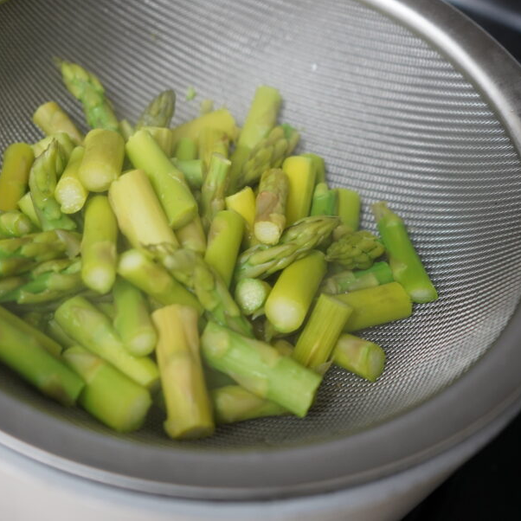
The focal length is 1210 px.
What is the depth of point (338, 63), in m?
0.39
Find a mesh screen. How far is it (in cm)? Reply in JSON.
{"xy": [226, 60], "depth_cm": 39.6}
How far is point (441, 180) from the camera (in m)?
0.37
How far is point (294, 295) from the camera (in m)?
0.33
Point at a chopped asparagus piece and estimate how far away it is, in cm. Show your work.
Pixel: (183, 373)
Edge pixels: (171, 305), (191, 437)
Size in pixels = sqrt((191 - 171)^2 + (437 - 305)^2) = 134 px
True size ≈ 3.4 cm
Depth = focal length * true size / size in pixels = 1210 * 3.4 / 134 = 30.7 cm
